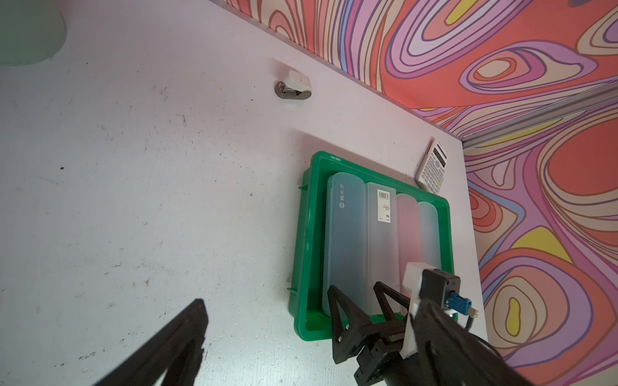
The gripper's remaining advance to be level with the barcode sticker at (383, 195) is 0.31 m.
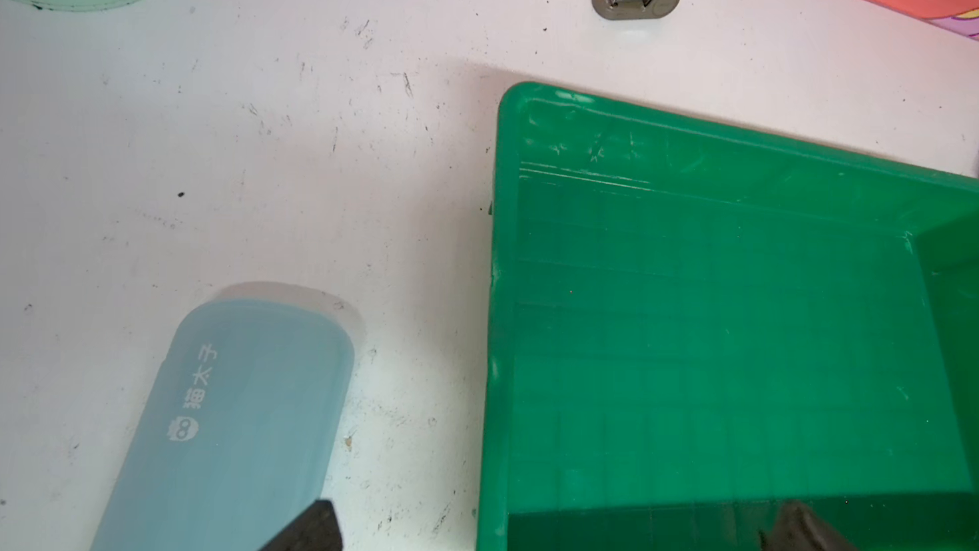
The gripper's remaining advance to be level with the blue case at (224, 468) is 0.07 m.
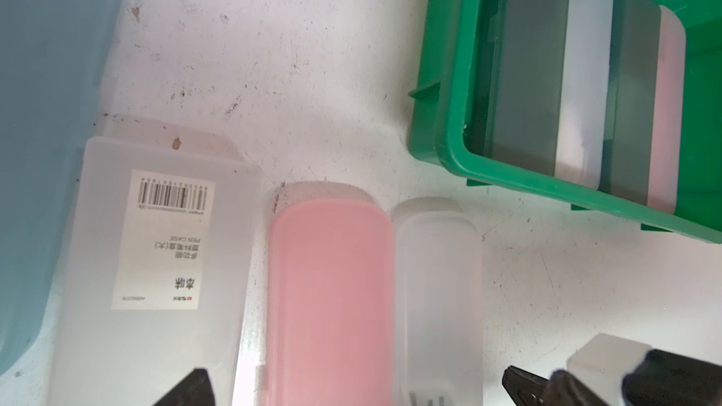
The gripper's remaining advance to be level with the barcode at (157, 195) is 0.07 m.
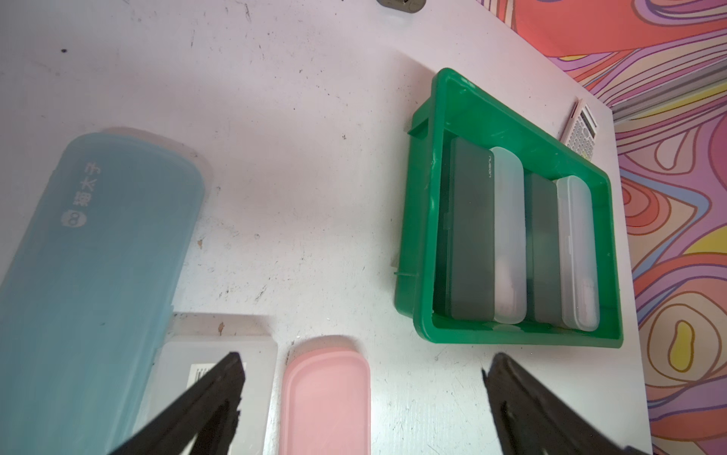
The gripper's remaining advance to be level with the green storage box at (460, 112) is 0.26 m.
